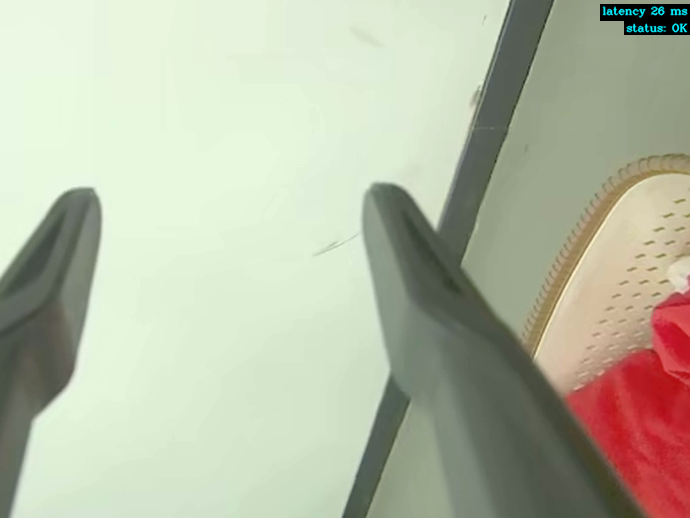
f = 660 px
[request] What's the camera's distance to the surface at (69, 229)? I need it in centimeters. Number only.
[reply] 9.1
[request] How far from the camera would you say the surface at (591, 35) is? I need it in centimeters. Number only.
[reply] 59.6
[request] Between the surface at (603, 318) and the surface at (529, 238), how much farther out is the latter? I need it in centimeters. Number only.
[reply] 20.6
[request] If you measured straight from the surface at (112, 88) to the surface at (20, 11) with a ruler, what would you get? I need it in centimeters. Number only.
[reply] 10.5
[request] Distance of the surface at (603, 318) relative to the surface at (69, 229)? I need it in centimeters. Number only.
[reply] 45.7
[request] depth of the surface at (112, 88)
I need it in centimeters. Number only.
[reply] 55.8
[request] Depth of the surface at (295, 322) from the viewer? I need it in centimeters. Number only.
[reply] 69.2
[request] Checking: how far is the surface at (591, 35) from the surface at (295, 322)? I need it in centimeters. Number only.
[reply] 37.2
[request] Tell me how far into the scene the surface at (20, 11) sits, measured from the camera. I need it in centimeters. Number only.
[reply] 47.9
